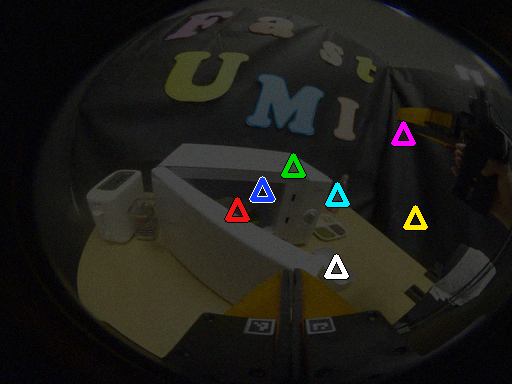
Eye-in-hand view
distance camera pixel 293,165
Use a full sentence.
The camera sees pixel 293,165 at a depth of 49.1 cm.

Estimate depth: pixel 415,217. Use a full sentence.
From the lens, pixel 415,217 is about 74.7 cm away.

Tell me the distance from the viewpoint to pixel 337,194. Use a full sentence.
Pixel 337,194 sits 67.4 cm from the camera.

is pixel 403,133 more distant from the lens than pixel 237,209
Yes

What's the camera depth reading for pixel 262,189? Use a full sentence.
The camera sees pixel 262,189 at a depth of 61.7 cm.

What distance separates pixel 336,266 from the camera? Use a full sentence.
The distance from the camera to pixel 336,266 is 41.2 cm.

